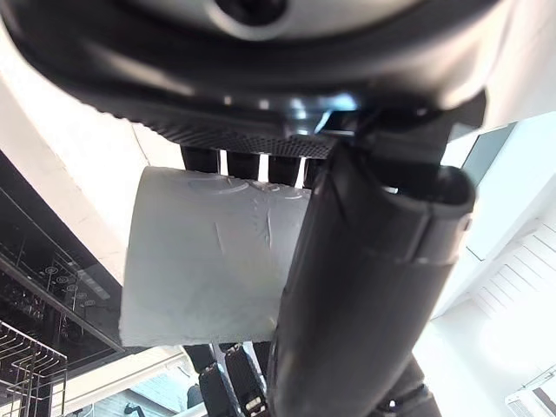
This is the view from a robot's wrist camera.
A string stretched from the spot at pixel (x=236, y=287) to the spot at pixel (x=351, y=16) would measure 8 cm.
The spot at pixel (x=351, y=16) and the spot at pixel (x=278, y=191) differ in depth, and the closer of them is the spot at pixel (x=351, y=16).
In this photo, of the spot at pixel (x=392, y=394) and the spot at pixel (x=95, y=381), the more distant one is the spot at pixel (x=95, y=381).
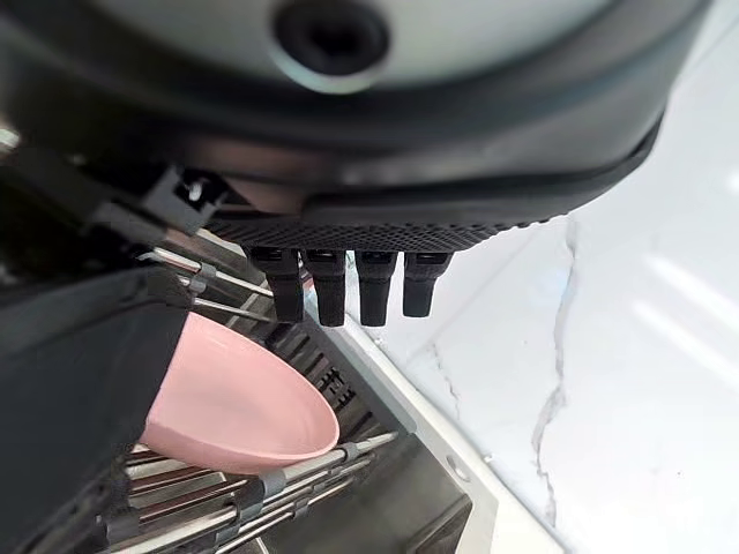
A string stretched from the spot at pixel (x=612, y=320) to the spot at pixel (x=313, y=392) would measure 36 cm.
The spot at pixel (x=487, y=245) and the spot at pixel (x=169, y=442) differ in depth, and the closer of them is the spot at pixel (x=169, y=442).
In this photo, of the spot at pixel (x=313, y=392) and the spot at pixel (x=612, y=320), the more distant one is the spot at pixel (x=612, y=320).
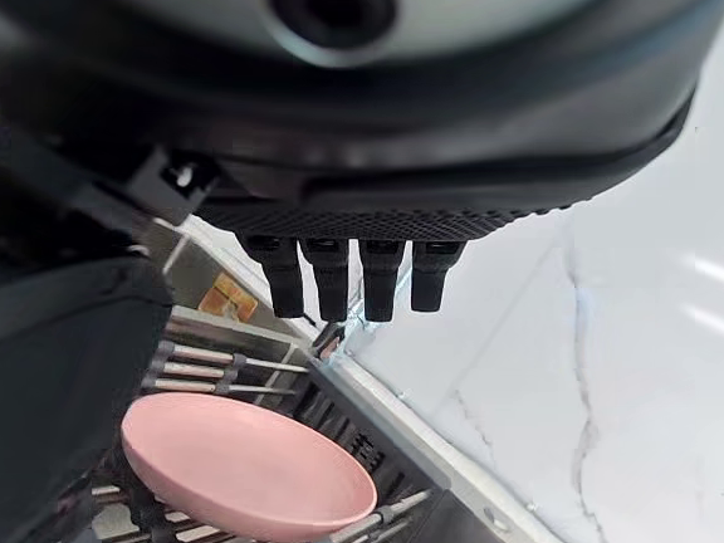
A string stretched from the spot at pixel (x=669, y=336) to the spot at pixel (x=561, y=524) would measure 26 cm.
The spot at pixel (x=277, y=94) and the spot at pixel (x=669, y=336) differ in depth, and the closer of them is the spot at pixel (x=277, y=94).
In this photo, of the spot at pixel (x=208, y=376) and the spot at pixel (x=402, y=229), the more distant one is the spot at pixel (x=208, y=376).
